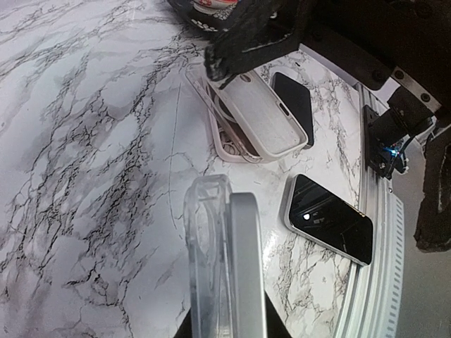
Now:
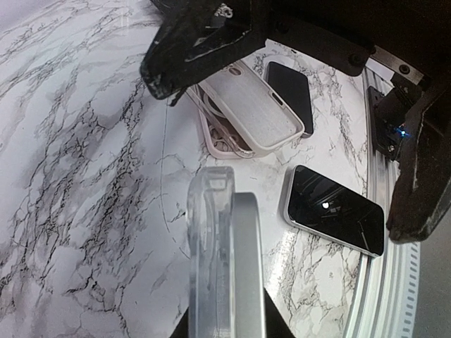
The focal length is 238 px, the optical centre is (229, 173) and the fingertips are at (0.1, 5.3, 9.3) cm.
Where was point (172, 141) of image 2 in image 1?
[181, 139]
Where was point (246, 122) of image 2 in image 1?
[254, 129]
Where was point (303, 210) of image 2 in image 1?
[301, 217]
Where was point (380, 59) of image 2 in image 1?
[402, 81]
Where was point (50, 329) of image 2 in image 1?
[46, 322]
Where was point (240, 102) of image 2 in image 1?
[249, 108]
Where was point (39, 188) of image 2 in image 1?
[42, 173]
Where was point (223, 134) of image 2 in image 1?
[232, 137]
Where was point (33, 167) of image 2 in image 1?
[37, 151]
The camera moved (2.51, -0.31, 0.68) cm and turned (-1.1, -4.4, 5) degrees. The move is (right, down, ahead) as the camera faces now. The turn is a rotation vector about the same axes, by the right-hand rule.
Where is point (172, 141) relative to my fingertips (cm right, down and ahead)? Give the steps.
Same point in image 1: (181, 139)
Lens distortion: small
Without the rotation = (181, 139) rotated by (1.1, 4.4, -5) degrees = (197, 138)
Disparity in x = 197 − 172 = 25 px
Pixels from centre = 197 − 229 = -32 px
Depth = (focal length × move right − pixels from centre × move ahead) ÷ disparity = (238 × 2.51 − (-32) × 0.68) ÷ 25 = (597.38 − (-21.76)) ÷ 25 = 619.14 ÷ 25 = 24.8 cm
Right of the camera ≈ -6.2 cm
Down from the camera ≈ -3.5 cm
From the fingertips = (right, down, depth) − fingertips = (-6.2, -3.5, 24.8) − (0.1, 5.3, 9.3) = (-6.3, -8.8, 15.5) cm
Between the fingers? no
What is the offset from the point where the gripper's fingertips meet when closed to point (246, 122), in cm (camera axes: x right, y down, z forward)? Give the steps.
Same point in image 1: (254, 129)
Lens distortion: small
Without the rotation = (254, 129) rotated by (1.1, 4.4, -5) degrees = (269, 121)
Disparity in x = 269 − 246 = 23 px
Pixels from centre = 269 − 229 = 40 px
Depth = (focal length × move right − pixels from centre × move ahead) ÷ disparity = (238 × 2.51 − 40 × 0.68) ÷ 23 = (597.38 − 27.2) ÷ 23 = 570.18 ÷ 23 = 24.8 cm
Right of the camera = (x − centre x) × depth ÷ focal length = (246 − 229) × 24.8 ÷ 238 = 1.8 cm
Down from the camera = (y − centre y) × depth ÷ focal length = (122 − 173) × 24.8 ÷ 238 = -5.3 cm
From the fingertips = (right, down, depth) − fingertips = (1.8, -5.3, 24.8) − (0.1, 5.3, 9.3) = (1.7, -10.6, 15.5) cm
Between the fingers? no
